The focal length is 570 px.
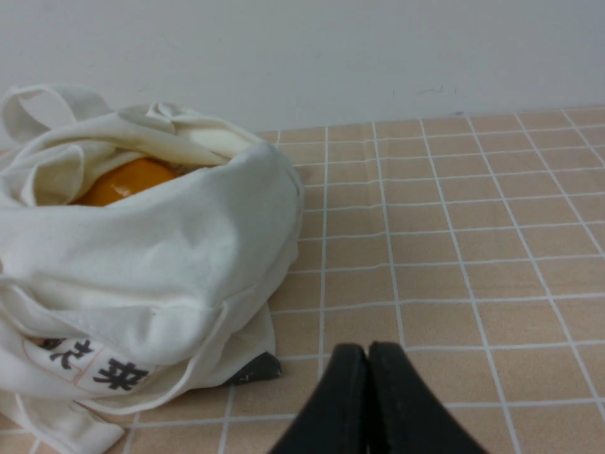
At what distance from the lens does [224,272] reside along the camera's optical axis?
276 mm

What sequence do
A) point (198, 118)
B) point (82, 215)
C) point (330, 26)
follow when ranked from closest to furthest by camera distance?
point (82, 215) < point (198, 118) < point (330, 26)

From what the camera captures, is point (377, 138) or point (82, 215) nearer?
point (82, 215)

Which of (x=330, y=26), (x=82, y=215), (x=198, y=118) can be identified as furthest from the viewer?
(x=330, y=26)

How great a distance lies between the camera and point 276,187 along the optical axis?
13.01 inches

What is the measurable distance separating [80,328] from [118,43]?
37.2 cm

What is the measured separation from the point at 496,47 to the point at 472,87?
45 millimetres

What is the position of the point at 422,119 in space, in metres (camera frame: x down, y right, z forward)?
(-0.112, 0.125, 0.589)

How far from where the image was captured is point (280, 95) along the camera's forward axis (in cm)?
57.9

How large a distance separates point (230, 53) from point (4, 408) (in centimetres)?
36.5

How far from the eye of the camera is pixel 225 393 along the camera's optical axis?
31.6cm

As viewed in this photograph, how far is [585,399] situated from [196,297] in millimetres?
200

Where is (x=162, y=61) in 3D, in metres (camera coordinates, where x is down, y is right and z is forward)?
(-0.158, -0.133, 0.558)

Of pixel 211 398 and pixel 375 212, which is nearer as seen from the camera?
pixel 211 398

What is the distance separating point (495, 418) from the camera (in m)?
0.29

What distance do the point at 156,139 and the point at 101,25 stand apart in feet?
0.77

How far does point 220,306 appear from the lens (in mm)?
274

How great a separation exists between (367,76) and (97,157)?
0.999ft

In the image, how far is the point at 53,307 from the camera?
0.27m

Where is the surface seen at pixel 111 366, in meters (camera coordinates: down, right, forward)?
(0.062, -0.085, 0.262)

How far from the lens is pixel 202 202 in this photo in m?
0.28

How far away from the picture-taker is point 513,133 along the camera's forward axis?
0.55 m

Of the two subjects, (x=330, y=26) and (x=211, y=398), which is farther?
(x=330, y=26)
